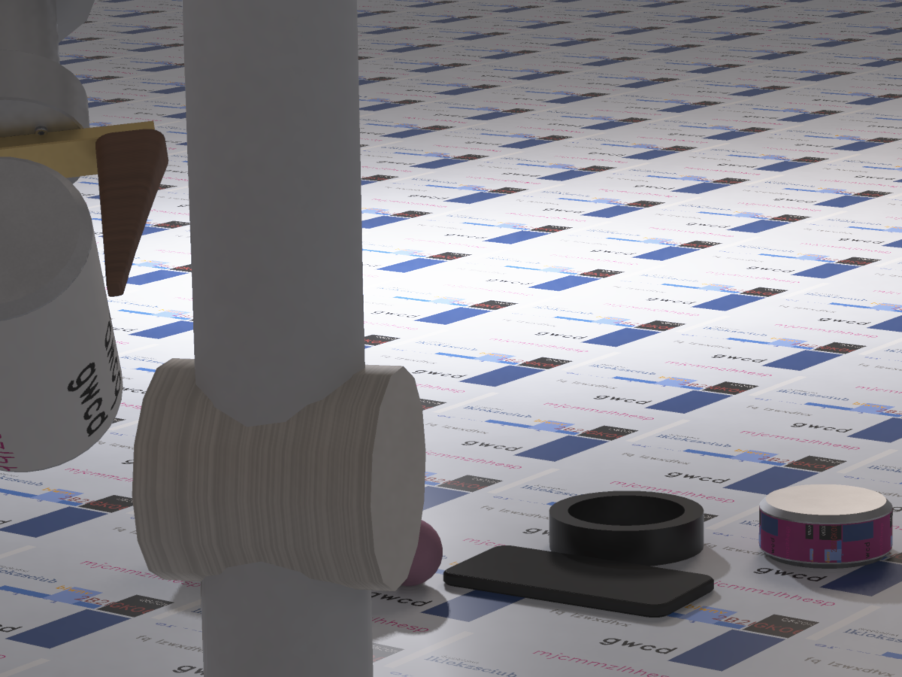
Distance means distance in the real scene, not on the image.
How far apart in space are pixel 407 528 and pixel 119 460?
77.3 cm

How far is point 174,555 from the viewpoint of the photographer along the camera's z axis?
1.55 metres

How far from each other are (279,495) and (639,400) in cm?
99.1

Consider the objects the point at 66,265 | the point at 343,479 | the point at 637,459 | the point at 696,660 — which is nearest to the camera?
the point at 66,265

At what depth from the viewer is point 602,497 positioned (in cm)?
210.3

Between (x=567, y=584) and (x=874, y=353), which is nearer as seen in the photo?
(x=567, y=584)

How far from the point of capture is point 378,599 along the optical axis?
1.96 m

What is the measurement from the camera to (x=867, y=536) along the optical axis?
2011mm

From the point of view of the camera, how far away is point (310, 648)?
5.086ft

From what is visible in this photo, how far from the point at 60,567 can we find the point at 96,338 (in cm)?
87.9

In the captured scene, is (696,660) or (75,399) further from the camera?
(696,660)

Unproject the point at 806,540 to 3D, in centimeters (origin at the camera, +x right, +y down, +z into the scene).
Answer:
(22.4, 12.7, 200.9)

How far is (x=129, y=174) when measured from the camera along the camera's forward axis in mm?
1226

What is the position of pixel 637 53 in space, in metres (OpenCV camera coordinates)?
(0.273, -0.418, 4.685)

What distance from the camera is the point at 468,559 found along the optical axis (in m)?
2.02

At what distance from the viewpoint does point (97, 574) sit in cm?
202.9

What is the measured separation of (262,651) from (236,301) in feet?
0.57
